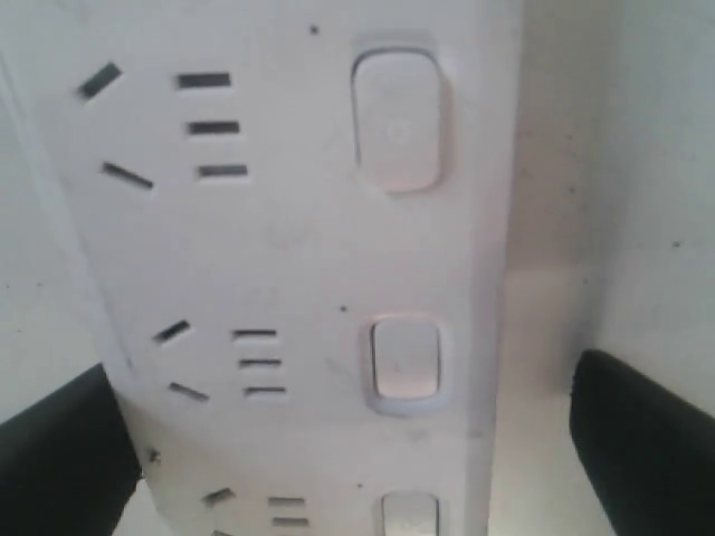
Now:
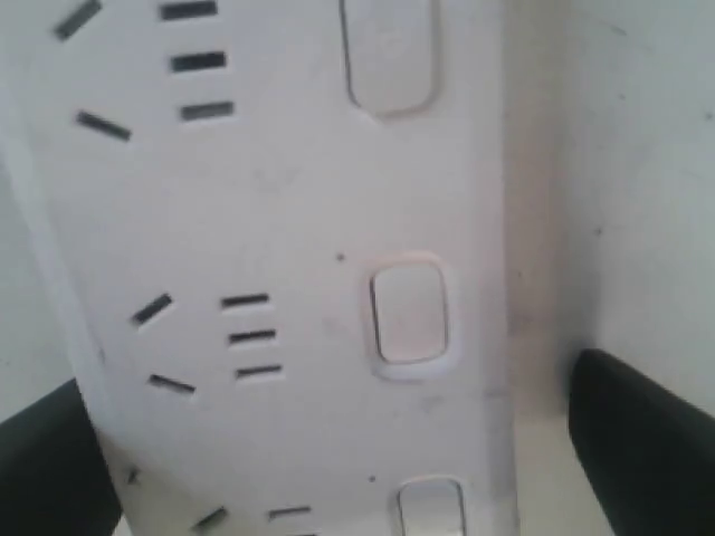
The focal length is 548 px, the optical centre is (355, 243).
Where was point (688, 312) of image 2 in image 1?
out of view
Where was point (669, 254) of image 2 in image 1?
out of view
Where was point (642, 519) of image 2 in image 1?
on the gripper
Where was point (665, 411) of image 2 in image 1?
on the gripper
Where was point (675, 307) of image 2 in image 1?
out of view
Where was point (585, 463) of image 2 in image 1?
on the gripper
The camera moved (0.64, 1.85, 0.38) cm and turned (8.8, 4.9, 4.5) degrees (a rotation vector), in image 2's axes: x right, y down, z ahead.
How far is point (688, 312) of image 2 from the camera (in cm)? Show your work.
Same point in image 1: out of view, so can't triangulate
Depth ≈ 11.6 cm
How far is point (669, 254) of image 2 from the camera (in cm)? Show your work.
Same point in image 1: out of view, so can't triangulate
Depth ≈ 11.2 cm
